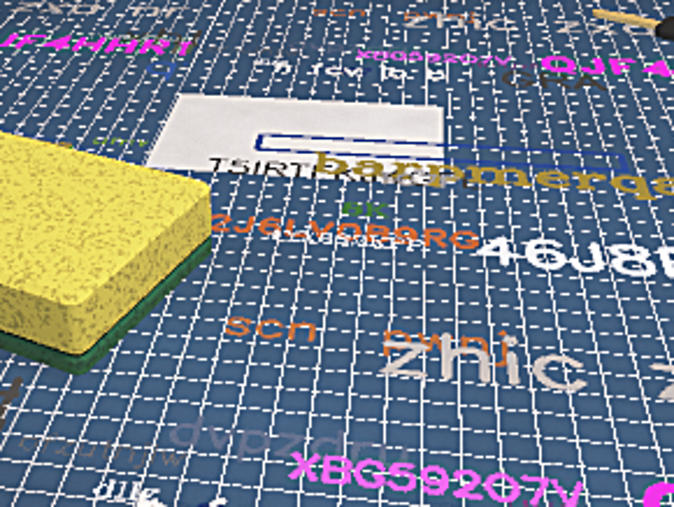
For this image, determine the depth of the surface at (61, 159). Round it. 35 cm
What's the z-distance of the key @ (670, 26) from the camera? Round it. 53 cm
Could you estimate how far the sponge @ (1, 238) is from the camera? Round it. 31 cm
